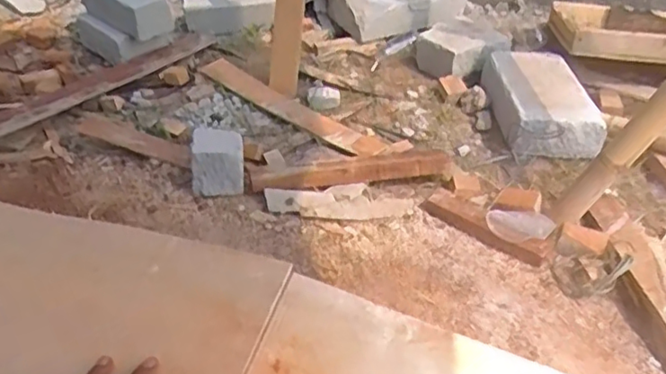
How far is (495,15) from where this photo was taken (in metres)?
2.029

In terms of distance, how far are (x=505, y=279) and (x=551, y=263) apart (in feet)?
0.341

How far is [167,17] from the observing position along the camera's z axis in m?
1.715

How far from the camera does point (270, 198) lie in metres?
1.190

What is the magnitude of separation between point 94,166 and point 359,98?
65.2cm

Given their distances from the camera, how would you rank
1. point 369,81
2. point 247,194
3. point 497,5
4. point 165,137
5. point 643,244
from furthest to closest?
point 497,5, point 369,81, point 165,137, point 247,194, point 643,244

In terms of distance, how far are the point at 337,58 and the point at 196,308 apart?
3.945 ft

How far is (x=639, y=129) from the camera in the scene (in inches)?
42.98

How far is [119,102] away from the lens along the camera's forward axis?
145.5cm

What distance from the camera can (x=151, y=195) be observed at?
1217mm

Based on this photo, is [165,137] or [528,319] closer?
[528,319]

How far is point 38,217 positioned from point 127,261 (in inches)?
5.65

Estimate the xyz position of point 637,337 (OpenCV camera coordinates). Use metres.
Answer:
(0.474, 0.234, 0.987)

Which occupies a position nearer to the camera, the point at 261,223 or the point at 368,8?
the point at 261,223

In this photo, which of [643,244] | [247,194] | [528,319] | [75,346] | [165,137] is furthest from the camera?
[165,137]

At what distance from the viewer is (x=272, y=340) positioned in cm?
59.2

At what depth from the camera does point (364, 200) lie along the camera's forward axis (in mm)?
1250

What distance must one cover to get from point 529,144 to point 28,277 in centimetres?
107.2

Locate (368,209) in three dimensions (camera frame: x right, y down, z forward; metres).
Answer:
(0.070, 0.044, 1.227)

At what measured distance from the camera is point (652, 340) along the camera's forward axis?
3.182ft

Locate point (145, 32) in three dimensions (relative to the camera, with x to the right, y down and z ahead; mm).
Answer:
(-506, -415, 1704)

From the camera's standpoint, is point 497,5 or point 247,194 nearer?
point 247,194

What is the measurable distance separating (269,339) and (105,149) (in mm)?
877
